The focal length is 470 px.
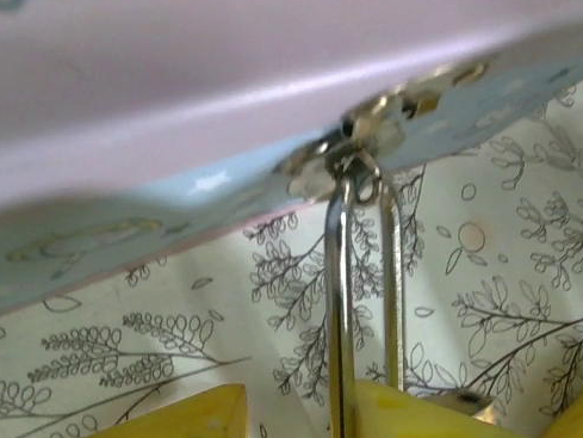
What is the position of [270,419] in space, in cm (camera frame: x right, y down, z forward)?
(-0.5, 4.5, 10.2)

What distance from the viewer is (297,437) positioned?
103 mm

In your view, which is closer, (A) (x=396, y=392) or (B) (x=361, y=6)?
(B) (x=361, y=6)

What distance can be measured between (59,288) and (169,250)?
23mm

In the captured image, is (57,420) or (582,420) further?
(582,420)

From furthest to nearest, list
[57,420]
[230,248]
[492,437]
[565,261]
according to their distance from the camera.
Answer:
1. [565,261]
2. [230,248]
3. [57,420]
4. [492,437]

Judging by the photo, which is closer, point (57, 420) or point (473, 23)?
point (473, 23)

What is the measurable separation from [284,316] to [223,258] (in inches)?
0.79

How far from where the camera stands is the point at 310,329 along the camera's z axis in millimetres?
111

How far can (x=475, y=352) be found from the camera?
0.12 m

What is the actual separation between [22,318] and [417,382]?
0.09 metres

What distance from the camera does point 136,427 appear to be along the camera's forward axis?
0.07 metres

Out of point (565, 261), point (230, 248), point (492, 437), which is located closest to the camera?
point (492, 437)

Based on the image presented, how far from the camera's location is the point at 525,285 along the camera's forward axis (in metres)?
0.14

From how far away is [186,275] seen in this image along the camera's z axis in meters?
0.10

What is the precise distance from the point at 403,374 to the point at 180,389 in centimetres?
5.3

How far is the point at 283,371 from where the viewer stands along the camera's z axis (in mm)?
106

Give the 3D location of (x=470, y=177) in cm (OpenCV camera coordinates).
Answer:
(5.3, -1.2, 13.9)

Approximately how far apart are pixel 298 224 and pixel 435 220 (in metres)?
0.04

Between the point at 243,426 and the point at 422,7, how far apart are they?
0.08 meters

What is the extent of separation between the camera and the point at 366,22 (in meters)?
0.05

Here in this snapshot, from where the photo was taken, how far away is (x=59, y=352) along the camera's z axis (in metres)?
0.09

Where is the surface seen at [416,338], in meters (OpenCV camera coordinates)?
(0.032, 0.031, 0.119)
